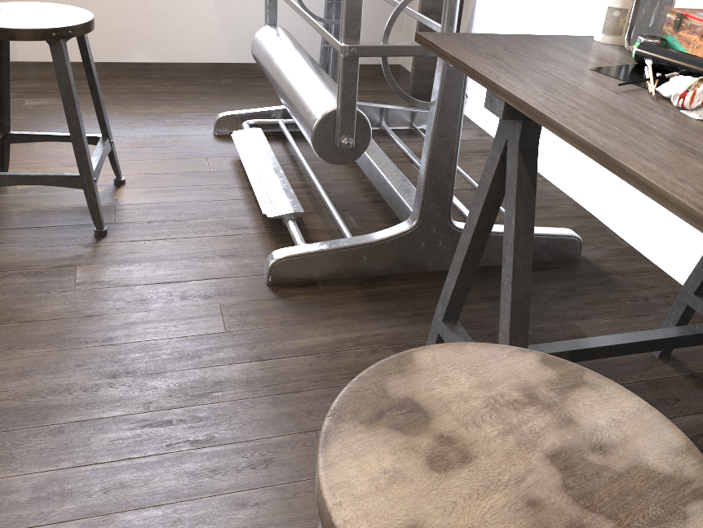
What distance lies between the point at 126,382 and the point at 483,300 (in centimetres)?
83

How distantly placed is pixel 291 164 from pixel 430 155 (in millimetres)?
818

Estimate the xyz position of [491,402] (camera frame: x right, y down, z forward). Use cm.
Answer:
(12, 12, 62)

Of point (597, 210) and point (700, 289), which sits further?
point (597, 210)

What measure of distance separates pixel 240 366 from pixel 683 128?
0.94 meters

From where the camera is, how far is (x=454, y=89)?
5.29 feet

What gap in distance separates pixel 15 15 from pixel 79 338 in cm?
82

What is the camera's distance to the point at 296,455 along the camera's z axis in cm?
126

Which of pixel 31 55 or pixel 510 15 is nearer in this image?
pixel 510 15

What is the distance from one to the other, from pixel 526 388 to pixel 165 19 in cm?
307

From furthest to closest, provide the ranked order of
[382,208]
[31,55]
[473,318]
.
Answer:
1. [31,55]
2. [382,208]
3. [473,318]

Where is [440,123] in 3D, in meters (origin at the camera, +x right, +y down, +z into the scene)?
(0.21, -0.32, 1.64)

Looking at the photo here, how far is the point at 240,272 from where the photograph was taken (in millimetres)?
1767

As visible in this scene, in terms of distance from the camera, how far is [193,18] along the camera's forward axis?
3.30 m

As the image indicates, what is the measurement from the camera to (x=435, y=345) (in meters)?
0.68

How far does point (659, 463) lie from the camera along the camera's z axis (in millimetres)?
571

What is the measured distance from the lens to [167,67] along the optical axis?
10.8 ft

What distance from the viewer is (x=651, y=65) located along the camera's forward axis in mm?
1073

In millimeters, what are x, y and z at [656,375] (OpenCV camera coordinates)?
(646, 237, 1535)

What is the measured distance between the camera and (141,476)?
1197 mm

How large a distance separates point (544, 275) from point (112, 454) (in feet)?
3.75

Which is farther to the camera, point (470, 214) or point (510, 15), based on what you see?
point (510, 15)

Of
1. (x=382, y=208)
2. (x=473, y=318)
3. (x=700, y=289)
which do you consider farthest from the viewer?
(x=382, y=208)
